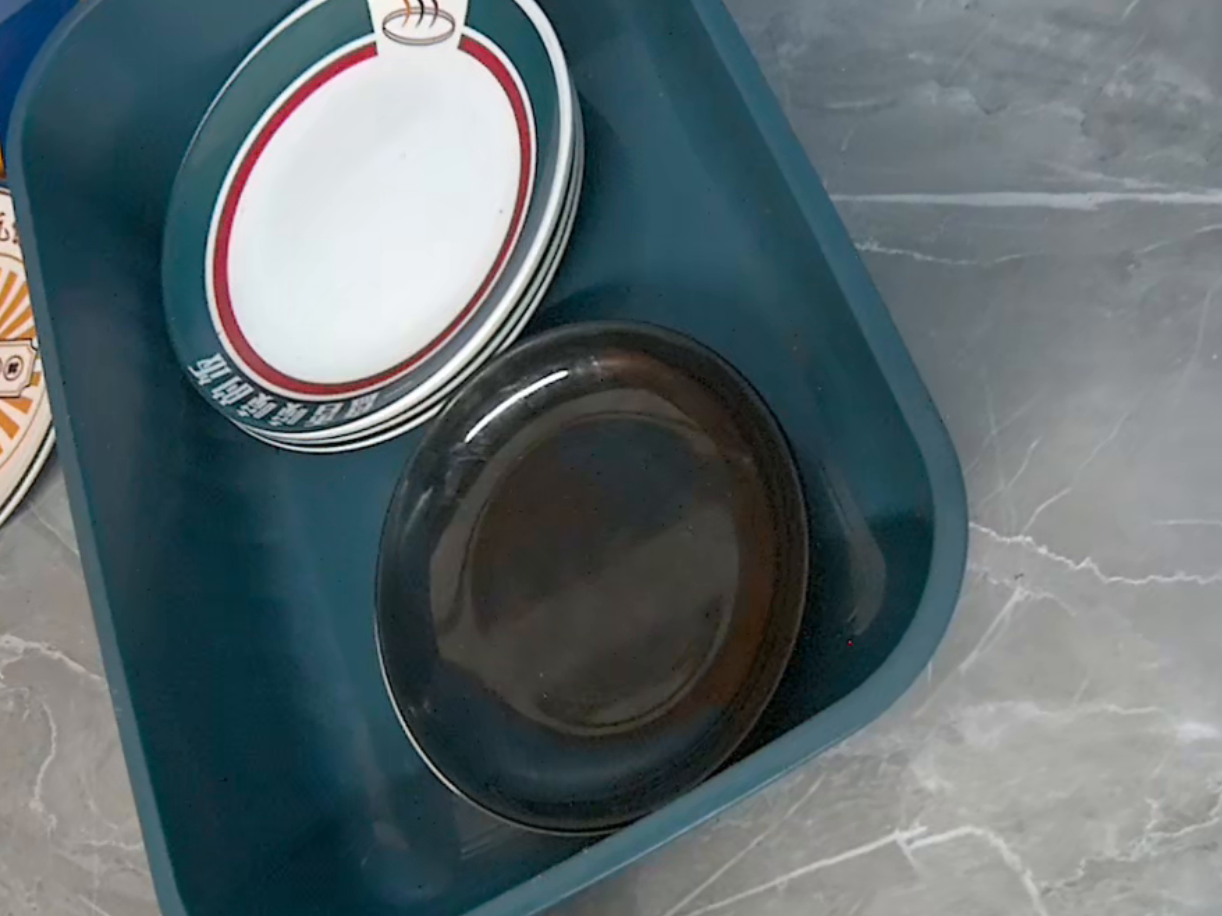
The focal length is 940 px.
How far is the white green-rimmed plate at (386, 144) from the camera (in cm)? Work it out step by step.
Real size ≈ 18.0 cm
Edge pixels: (202, 392), (535, 4)
Apparent size = √((535 − 202)² + (392 − 4)²) = 511 px
Distance = focal length × real size ÷ apparent size = 940 × 18.0 ÷ 511 = 33.1 cm
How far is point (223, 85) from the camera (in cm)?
38.4
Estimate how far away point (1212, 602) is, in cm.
26.6
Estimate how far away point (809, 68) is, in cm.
33.7
